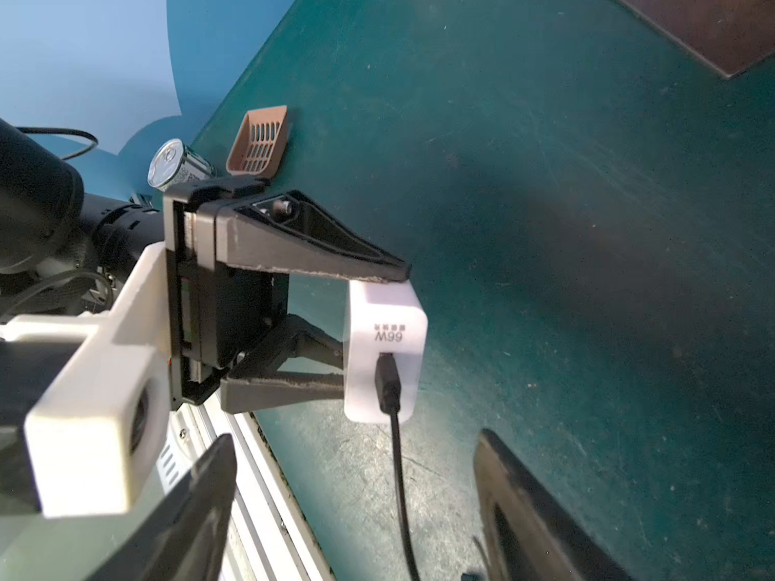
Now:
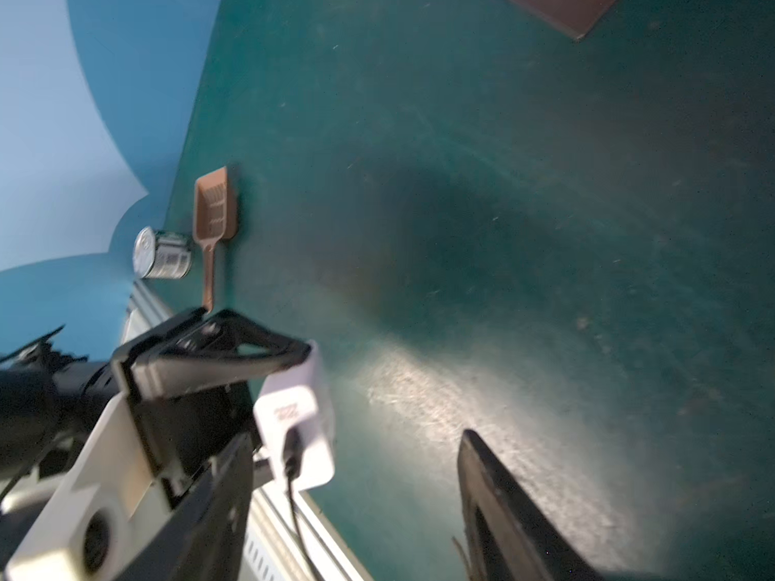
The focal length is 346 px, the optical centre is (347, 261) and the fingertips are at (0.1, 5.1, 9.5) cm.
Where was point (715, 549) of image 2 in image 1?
out of view
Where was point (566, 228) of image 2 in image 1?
[677, 252]
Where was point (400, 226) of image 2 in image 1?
[476, 210]
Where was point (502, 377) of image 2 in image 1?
[564, 389]
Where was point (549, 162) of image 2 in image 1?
[669, 185]
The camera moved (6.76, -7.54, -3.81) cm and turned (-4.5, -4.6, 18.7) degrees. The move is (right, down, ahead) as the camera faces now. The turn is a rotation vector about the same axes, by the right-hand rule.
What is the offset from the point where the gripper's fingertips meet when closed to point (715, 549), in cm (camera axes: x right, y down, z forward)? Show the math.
Match in image 1: out of view, so can't triangulate
Estimated depth ≈ 19.6 cm
Right of the camera ≈ 20.8 cm
Down from the camera ≈ 15.3 cm
From the fingertips = (right, down, depth) - fingertips = (20.8, 15.3, 19.6) - (0.1, 5.1, 9.5) = (20.7, 10.2, 10.1) cm
Between the fingers? no
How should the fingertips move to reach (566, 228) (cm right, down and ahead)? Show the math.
Match in image 1: (677, 252)
Lens distortion: small
Without the rotation = (677, 252) rotated by (4.5, 4.6, -18.7) degrees = (713, 102)
Parallax in x = 713 - 566 = 147 px
Pixels from centre = 713 - 347 = 366 px
Depth = (focal length * move right - pixels from centre * move ahead) / parallax = (346 * 6.76 - 366 * (-3.81)) / 147 = (2338.96 - (-1394.46)) / 147 = 3733.42 / 147 = 25.4 cm
Right of the camera ≈ 16.1 cm
Down from the camera ≈ -2.2 cm
From the fingertips = (right, down, depth) - fingertips = (16.1, -2.2, 25.4) - (0.1, 5.1, 9.5) = (16.0, -7.3, 15.9) cm
Between the fingers? no
